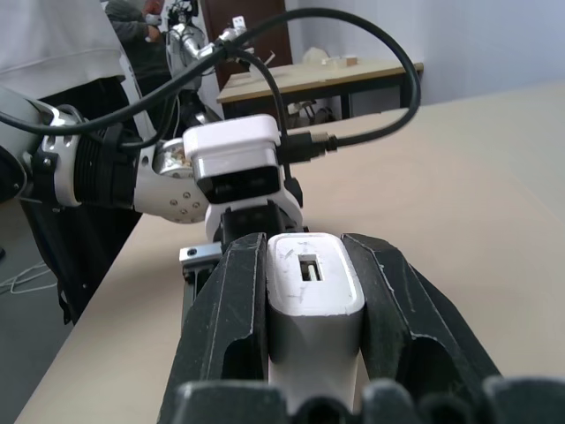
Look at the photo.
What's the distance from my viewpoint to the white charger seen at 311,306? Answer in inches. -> 2.9
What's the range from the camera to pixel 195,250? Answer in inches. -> 8.6
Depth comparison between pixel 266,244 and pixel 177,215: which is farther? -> pixel 177,215
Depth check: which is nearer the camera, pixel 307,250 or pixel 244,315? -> pixel 244,315
